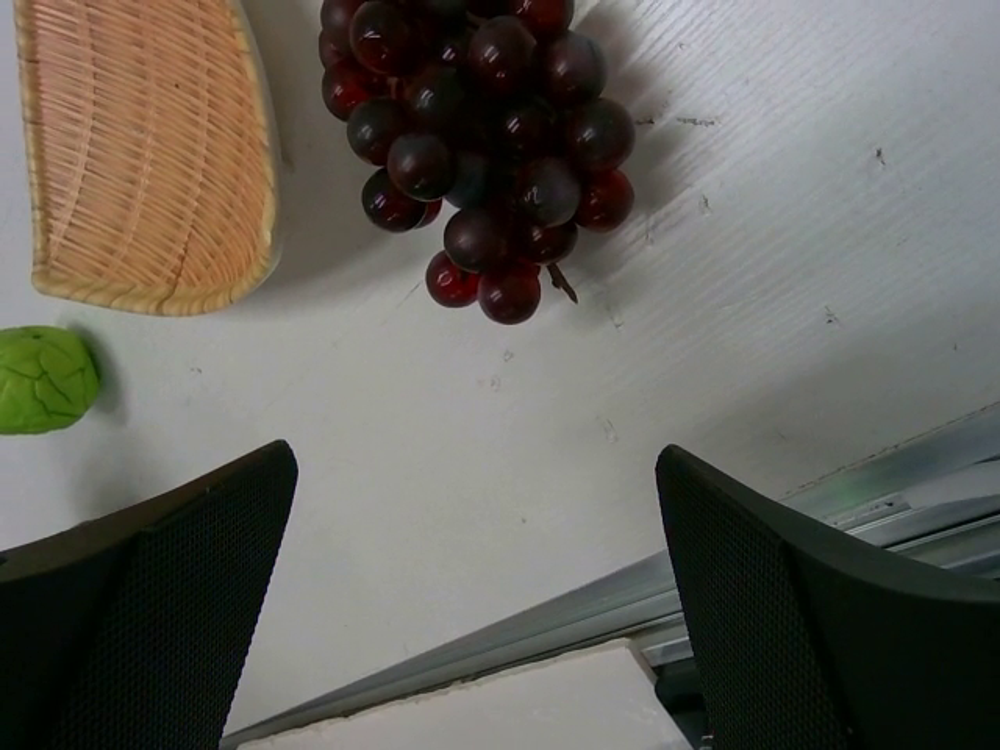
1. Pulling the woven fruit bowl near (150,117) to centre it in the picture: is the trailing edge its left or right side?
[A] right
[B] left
[B]
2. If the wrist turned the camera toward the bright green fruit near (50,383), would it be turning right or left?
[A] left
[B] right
[A]
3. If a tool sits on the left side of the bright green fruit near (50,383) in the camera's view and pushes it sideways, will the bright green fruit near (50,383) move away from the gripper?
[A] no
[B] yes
[A]
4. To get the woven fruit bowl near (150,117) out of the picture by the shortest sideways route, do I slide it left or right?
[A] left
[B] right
[A]
